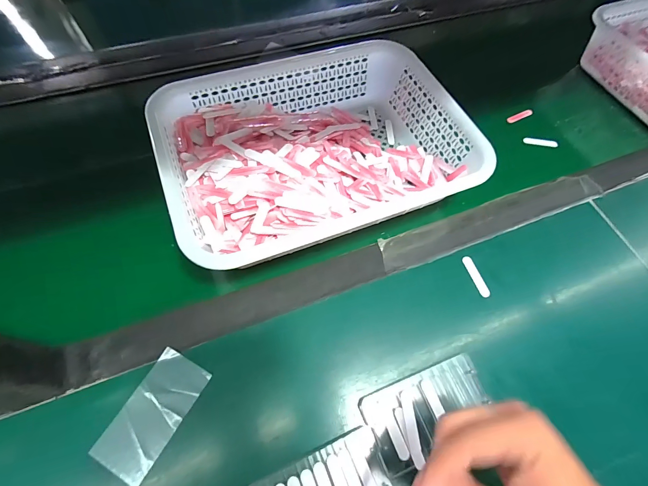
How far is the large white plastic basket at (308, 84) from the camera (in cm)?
41.6
